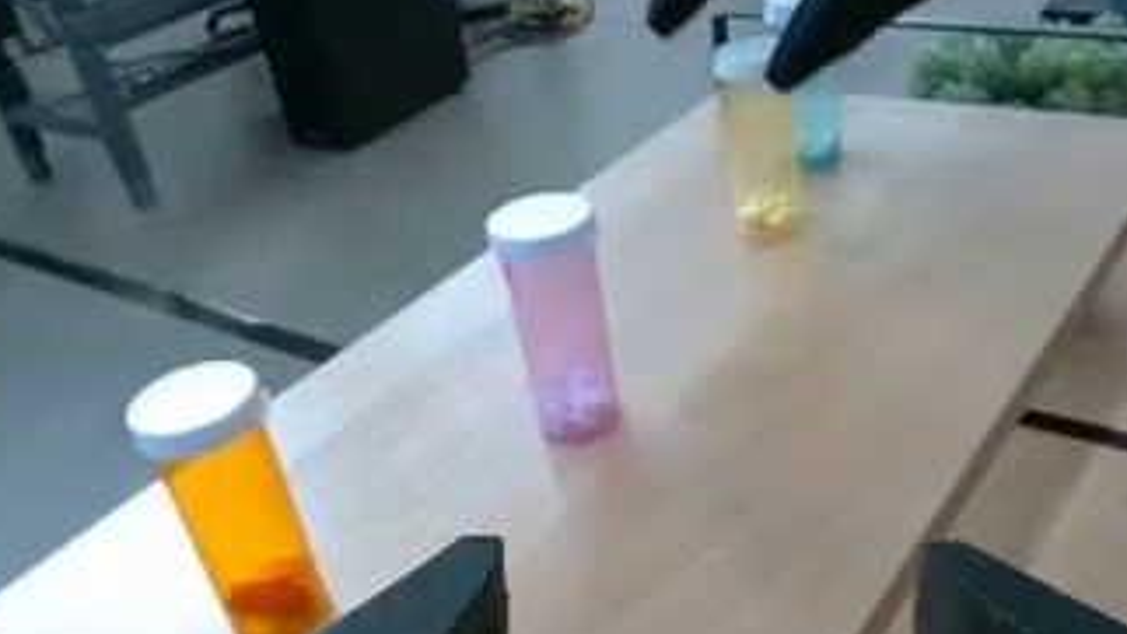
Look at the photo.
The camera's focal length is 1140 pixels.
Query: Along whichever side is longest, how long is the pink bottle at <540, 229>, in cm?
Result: The real-world length of the pink bottle at <540, 229> comes to approximately 6.5 centimeters.
